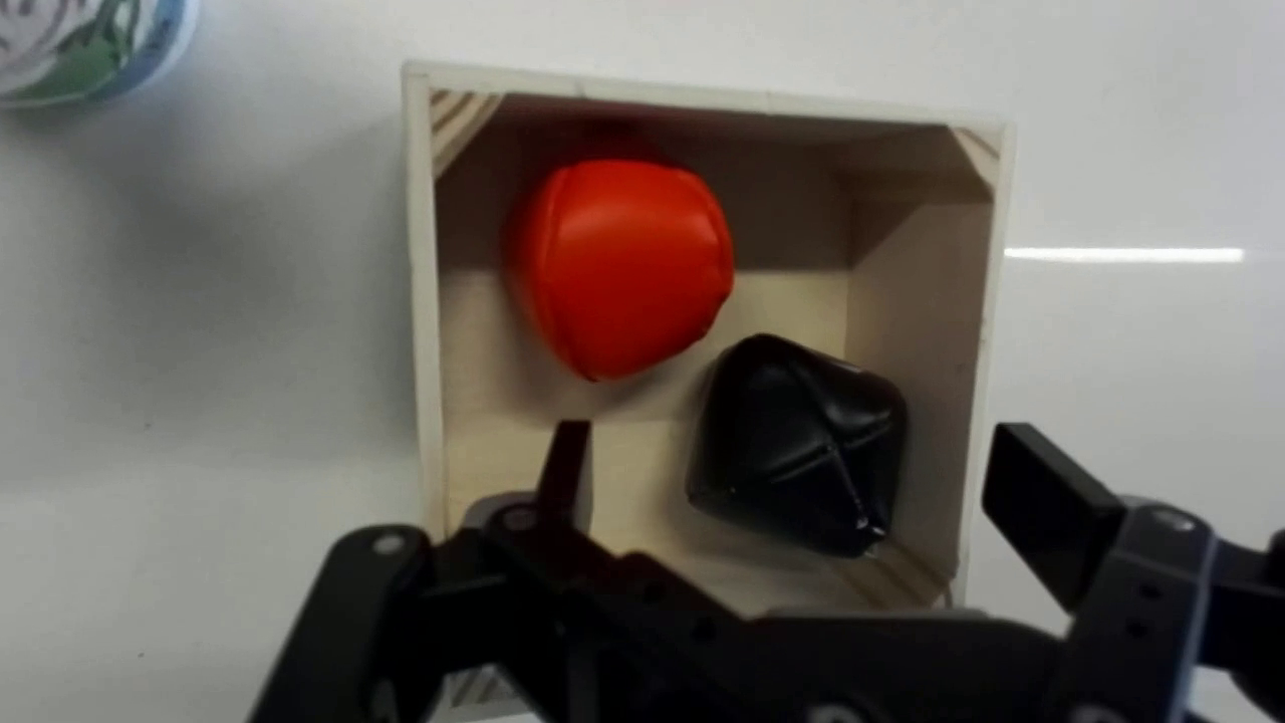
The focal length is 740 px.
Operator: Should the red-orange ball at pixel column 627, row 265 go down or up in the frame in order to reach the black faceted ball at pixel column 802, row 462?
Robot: down
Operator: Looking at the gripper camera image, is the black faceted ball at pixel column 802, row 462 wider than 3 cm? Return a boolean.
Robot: true
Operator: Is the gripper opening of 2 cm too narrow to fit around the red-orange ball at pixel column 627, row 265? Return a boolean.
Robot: true
